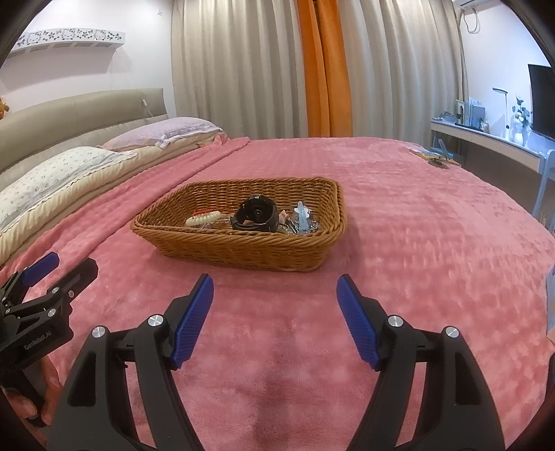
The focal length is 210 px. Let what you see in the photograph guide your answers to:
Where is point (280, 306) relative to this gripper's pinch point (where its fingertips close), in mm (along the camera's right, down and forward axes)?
(3, 43, 68)

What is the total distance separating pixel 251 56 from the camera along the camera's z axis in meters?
1.545

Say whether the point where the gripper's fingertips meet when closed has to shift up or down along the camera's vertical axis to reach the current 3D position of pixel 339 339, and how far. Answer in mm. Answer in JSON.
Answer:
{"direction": "down", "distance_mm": 60}

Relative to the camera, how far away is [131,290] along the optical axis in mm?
222

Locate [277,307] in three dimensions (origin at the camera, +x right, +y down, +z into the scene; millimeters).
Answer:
(1, 80, 197)

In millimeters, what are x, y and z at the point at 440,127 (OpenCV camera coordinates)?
(1502, -899, 1375)

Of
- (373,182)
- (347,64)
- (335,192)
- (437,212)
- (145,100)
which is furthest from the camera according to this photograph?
(347,64)

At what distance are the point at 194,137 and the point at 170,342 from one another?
1217 millimetres

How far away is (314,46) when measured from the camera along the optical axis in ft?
4.630

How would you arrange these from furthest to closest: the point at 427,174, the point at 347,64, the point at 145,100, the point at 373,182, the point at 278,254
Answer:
the point at 347,64 > the point at 145,100 > the point at 427,174 > the point at 373,182 > the point at 278,254

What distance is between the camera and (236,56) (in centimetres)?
155.3

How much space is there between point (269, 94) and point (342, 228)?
1941 mm

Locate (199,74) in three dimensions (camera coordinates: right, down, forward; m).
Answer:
(-0.795, -1.551, 1.688)

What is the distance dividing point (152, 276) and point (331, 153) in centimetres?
77.7

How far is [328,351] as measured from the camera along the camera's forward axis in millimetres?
149

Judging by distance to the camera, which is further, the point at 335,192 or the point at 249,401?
the point at 335,192

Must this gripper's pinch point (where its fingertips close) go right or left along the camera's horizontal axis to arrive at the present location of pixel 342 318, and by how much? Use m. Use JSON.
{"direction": "right", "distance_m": 0.059}

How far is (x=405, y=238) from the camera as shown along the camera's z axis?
0.268 m

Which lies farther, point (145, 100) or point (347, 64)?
point (347, 64)

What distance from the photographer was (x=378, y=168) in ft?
1.906

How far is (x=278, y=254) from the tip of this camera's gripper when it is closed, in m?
0.087

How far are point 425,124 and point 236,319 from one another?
2310 millimetres

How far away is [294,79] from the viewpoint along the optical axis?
1.613 metres

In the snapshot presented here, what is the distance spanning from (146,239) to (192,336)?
231mm

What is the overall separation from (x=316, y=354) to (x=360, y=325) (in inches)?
3.76

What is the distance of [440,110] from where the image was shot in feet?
4.709

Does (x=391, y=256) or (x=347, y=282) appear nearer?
(x=347, y=282)
